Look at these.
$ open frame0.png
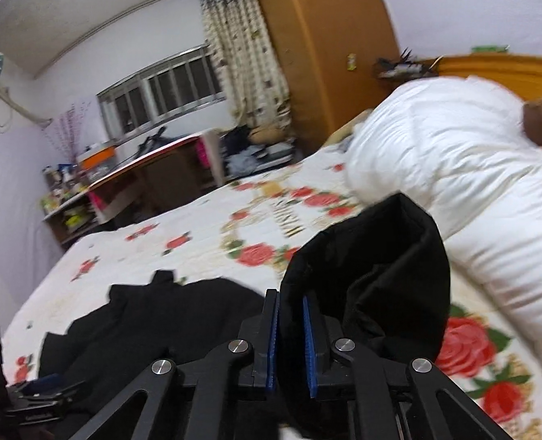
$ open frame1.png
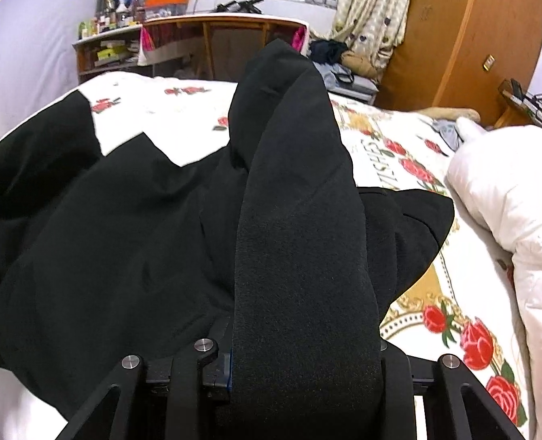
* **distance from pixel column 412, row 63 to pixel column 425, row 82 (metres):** 0.24
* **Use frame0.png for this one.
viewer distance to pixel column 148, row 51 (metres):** 1.50
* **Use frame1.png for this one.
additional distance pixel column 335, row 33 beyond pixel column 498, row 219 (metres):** 0.89
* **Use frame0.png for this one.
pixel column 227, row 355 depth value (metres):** 0.07
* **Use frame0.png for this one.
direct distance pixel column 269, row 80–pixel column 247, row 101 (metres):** 0.22
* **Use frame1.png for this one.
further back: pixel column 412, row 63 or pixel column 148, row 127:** pixel column 412, row 63
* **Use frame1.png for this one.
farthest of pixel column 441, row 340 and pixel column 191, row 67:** pixel column 191, row 67
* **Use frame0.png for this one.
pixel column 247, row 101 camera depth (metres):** 1.70
